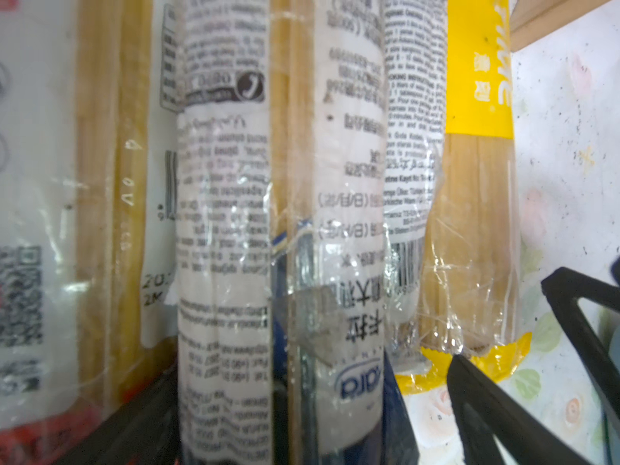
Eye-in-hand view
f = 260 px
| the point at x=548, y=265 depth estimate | 20.2 cm |
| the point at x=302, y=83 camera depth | 6.2 cm |
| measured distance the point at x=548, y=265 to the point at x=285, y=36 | 25.2 cm |
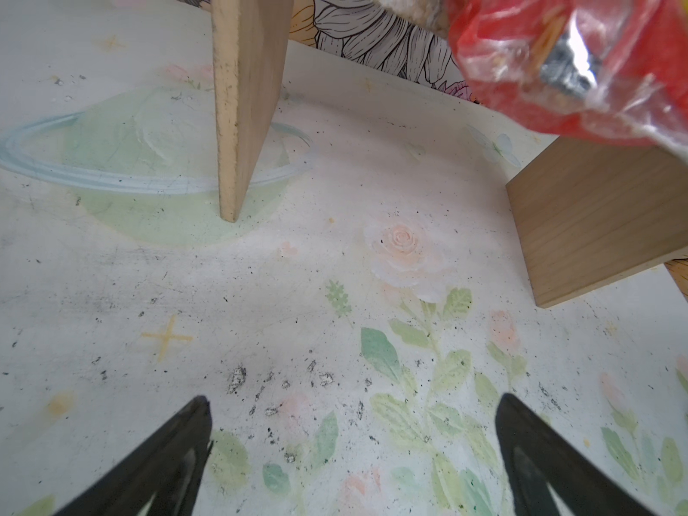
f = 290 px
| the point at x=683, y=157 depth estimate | 8.6 cm |
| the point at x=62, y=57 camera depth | 30.2 cm |
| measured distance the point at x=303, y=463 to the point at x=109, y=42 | 44.9 cm |
